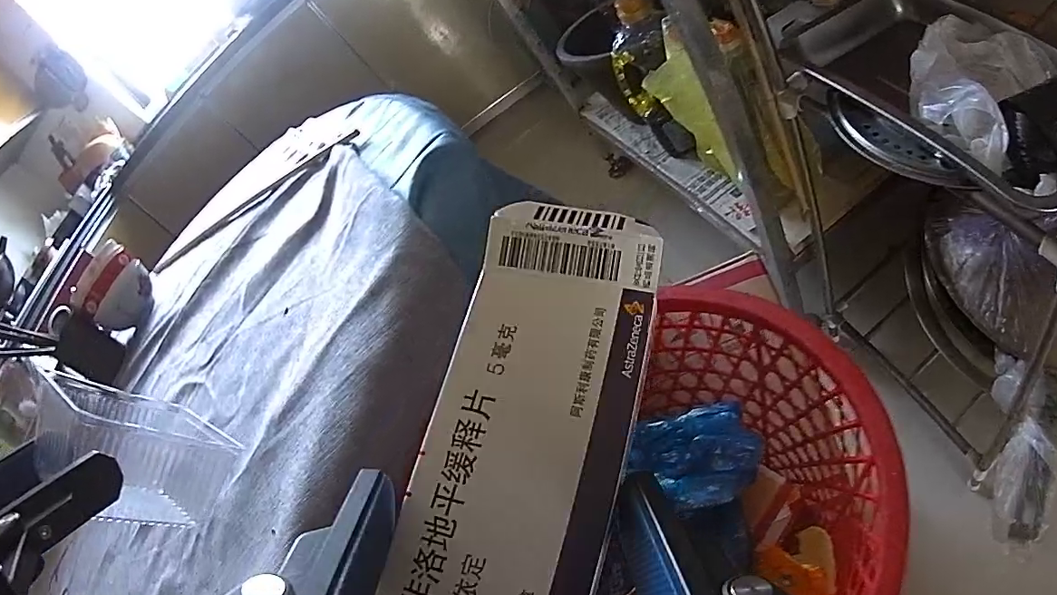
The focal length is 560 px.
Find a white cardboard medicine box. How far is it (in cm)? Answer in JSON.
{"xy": [488, 582], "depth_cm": 10.9}
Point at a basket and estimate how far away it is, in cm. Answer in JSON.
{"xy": [719, 345], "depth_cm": 26.8}
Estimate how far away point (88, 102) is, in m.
1.67
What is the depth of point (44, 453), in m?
0.16
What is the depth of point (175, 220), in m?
1.61
